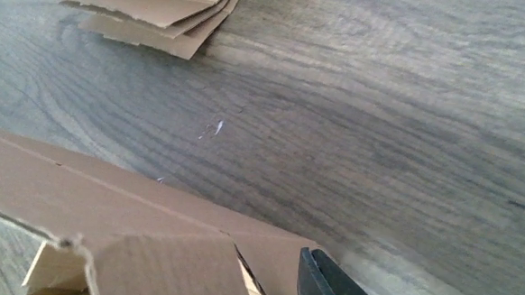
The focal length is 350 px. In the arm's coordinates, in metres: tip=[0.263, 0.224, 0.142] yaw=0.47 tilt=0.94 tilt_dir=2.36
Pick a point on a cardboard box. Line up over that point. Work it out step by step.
Cardboard box: at (150, 262)
Spot straight below the gripper: (245, 269)
Gap right in the image ≈ -0.003 m
Gap up in the image ≈ -0.002 m
Image right, in the arm's axes = (cos(yaw), sin(yaw)) = (cos(0.47), sin(0.47)) = (0.892, 0.453)
Image up, in the arm's axes = (-sin(yaw), cos(yaw)) = (-0.453, 0.892)
Move = gap right × image right + gap up × image up = -0.003 × (0.892, 0.453) + (-0.002) × (-0.453, 0.892) = (-0.002, -0.003) m
New position = tip + move = (0.263, 0.224) + (-0.002, -0.003) = (0.261, 0.221) m
Length of the move = √((-0.002)² + (-0.003)²) = 0.004 m
Lined up before moving (within 0.02 m)? 0.004 < 0.02, so yes
